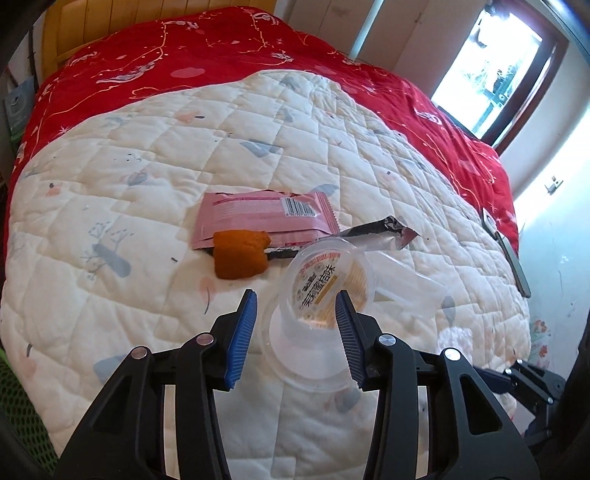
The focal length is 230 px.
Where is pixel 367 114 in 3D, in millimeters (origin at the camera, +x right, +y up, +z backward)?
(174, 306, -485)

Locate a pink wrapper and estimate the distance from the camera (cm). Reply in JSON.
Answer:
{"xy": [266, 214], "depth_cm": 18.9}

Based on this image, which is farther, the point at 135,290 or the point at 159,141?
the point at 159,141

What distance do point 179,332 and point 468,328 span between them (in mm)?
267

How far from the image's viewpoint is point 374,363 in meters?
0.067

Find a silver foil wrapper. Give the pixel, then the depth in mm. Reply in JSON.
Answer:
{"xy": [384, 231], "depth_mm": 154}

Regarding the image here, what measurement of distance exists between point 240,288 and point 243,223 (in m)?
0.051

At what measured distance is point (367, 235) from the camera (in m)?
0.159

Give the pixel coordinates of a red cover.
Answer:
(184, 44)

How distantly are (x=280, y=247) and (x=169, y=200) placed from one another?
0.114 metres

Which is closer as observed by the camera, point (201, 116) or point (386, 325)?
point (386, 325)

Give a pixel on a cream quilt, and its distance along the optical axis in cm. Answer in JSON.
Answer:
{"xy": [111, 222], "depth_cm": 15.0}

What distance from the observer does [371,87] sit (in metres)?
0.782

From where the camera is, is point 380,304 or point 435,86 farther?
point 435,86

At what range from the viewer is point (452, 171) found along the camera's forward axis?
0.495 meters

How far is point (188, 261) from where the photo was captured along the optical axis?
0.161m

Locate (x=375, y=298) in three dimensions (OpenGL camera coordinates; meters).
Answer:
(0.072, -0.054, -0.193)

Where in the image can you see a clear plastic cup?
(325, 292)

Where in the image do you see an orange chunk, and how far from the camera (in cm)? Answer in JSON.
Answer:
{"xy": [240, 259], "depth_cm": 16.1}

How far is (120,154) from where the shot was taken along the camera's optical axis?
192 mm

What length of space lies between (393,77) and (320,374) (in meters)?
1.316

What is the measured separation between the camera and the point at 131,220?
0.159m

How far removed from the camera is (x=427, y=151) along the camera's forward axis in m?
0.490
